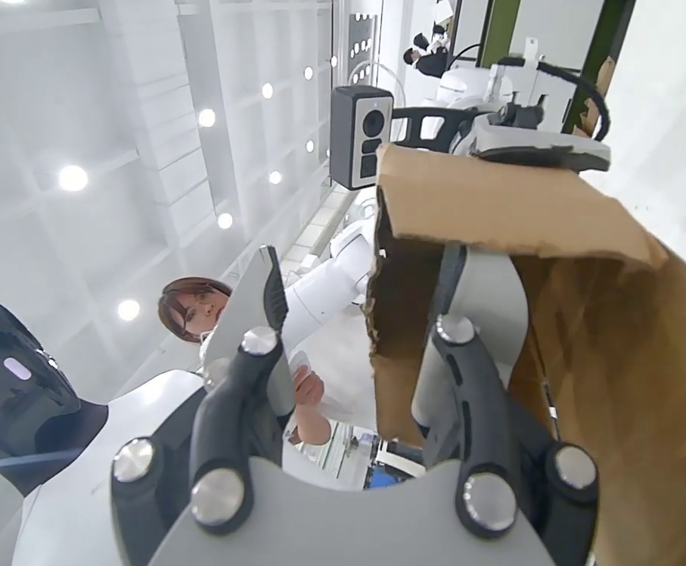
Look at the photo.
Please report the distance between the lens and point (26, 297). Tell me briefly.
The distance between the lens and point (26, 297) is 3.56 m.
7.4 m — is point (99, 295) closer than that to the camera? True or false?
True.
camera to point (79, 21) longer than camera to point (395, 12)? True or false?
False.
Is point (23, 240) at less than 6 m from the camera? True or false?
True.
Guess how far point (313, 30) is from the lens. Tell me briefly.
The z-distance from the camera to point (313, 30) is 5.52 m.
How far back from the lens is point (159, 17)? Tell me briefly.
Measured from the camera, point (159, 17) is 3.51 m away.
